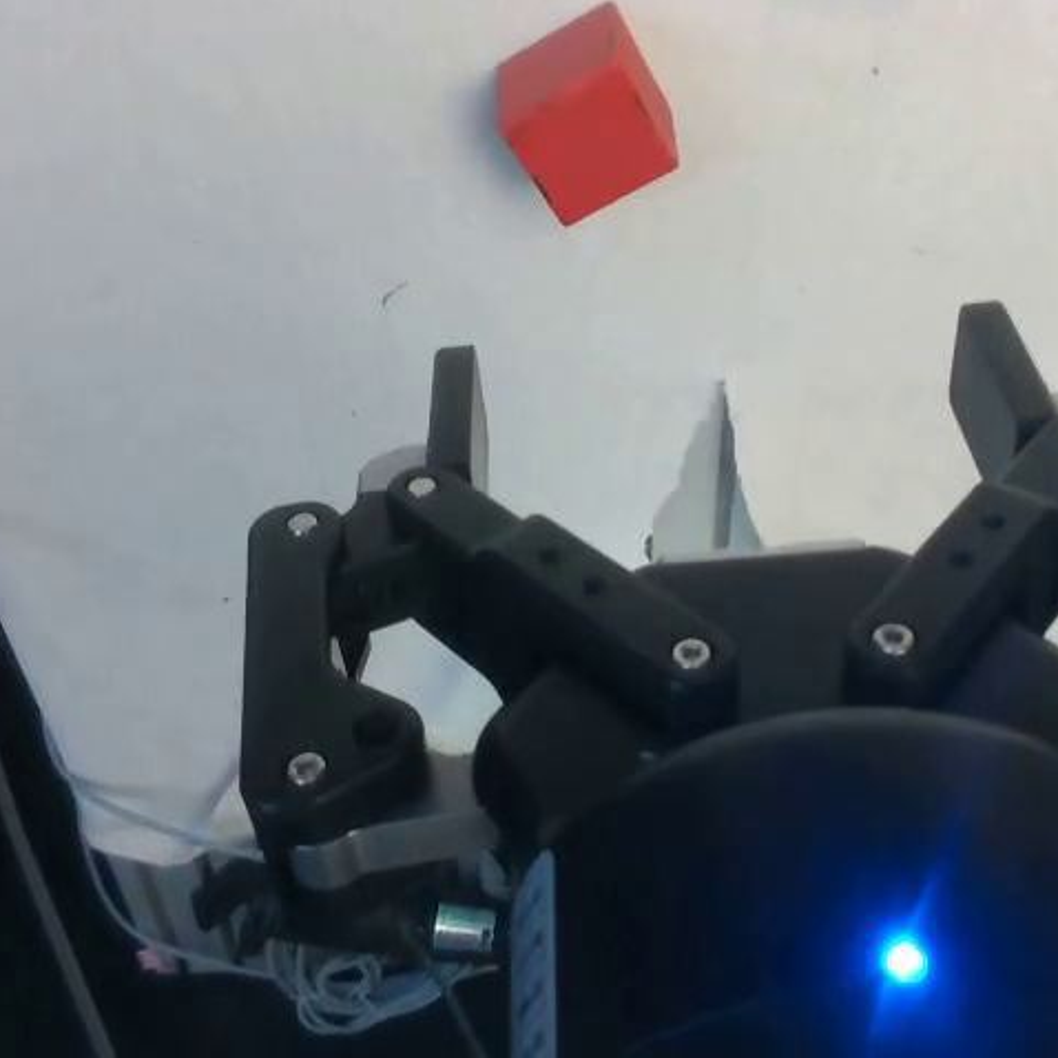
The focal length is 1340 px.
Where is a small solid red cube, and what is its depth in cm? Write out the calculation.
Position in the image: (589, 109)
Endpoints: (541, 41), (625, 195)
Size in pixels = sqrt((625 - 541)**2 + (195 - 41)**2) = 175 px
Real size ~ 6.6 cm
Distance = focal length * real size / size in pixels = 1340 * 6.6 / 175 = 50.5 cm
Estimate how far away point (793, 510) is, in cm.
67.2
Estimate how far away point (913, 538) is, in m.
0.687
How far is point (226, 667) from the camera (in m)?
0.752
